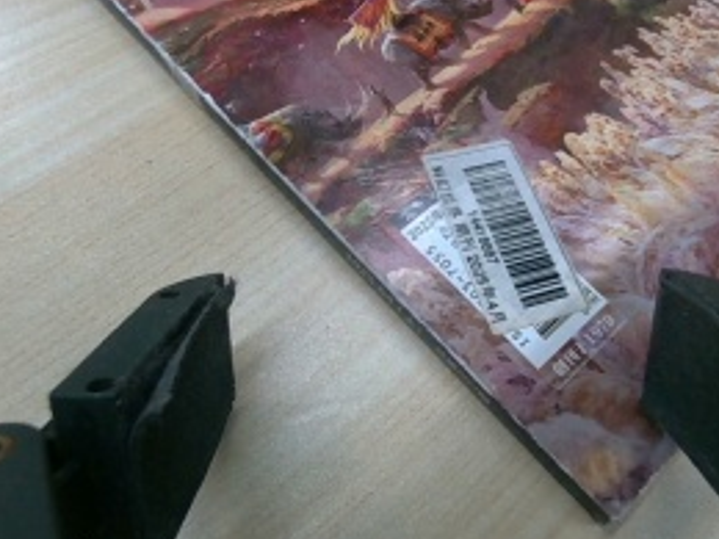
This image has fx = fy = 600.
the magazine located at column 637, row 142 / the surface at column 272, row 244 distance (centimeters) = 8
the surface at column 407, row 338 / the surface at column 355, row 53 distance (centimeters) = 7
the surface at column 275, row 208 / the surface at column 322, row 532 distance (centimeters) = 6
